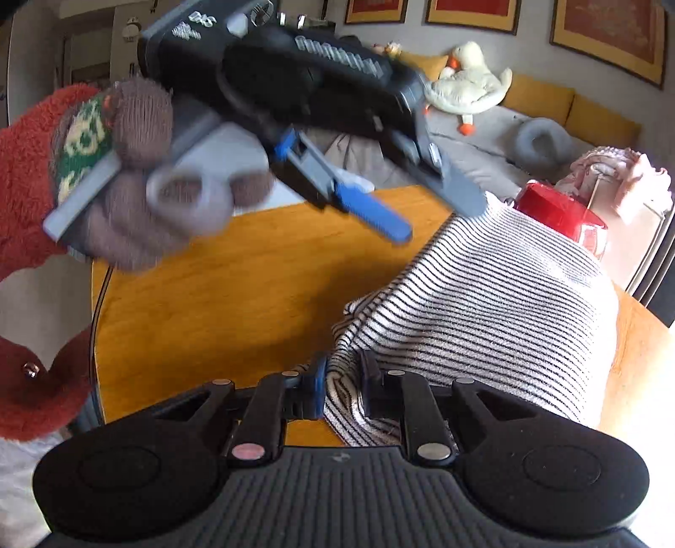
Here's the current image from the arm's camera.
Tell me how far into the scene the point at 156,468 sits, measured from the camera. Report lengths in m.
approx. 0.047 meters

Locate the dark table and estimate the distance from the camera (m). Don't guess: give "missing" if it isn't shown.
missing

Does the photo show a yellow wooden table?
yes

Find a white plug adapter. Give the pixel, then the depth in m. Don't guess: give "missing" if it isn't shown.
missing

Give the pixel coordinates of the red pot. Don't guess: give "missing" if it isn't shown.
556,210

Find the distance between the stuffed goose and the camera. Report lengths in m. Don't guess: give "missing" if it isn't shown.
approx. 1.390 meters

